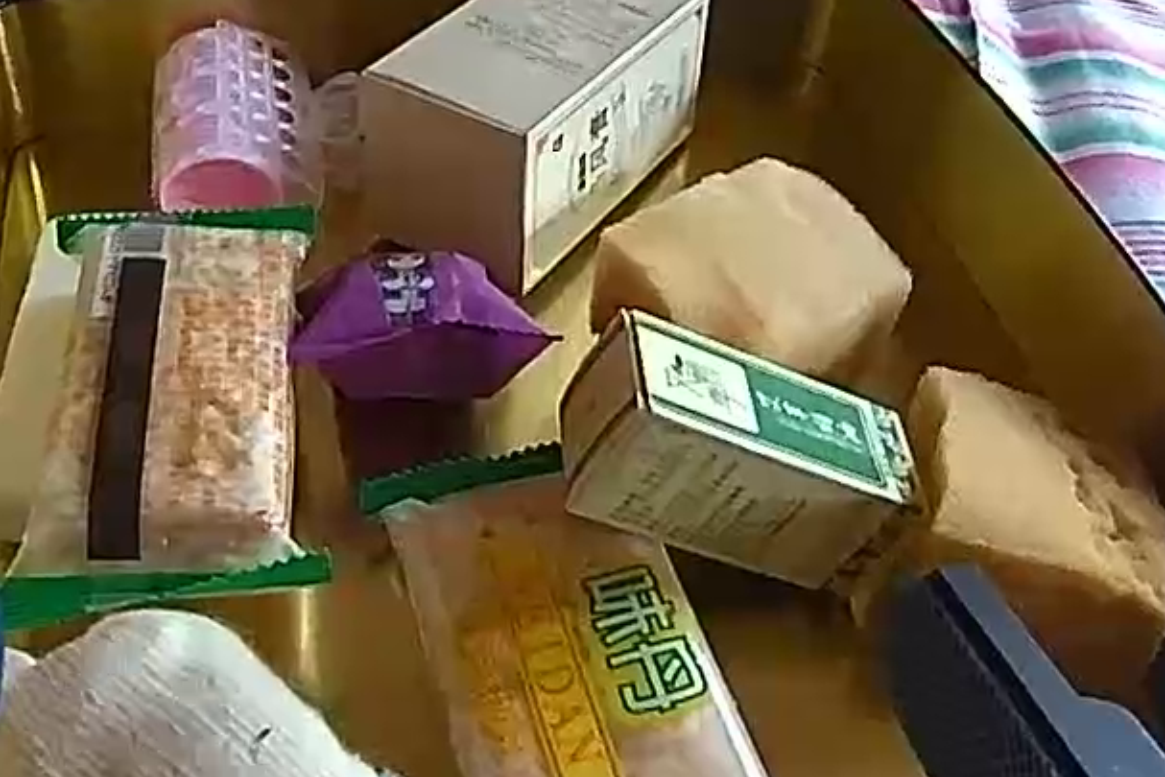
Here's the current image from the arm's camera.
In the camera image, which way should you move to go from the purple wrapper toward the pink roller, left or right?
left
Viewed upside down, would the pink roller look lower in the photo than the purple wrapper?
yes
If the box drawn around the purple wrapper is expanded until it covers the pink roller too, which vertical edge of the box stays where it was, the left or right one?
right
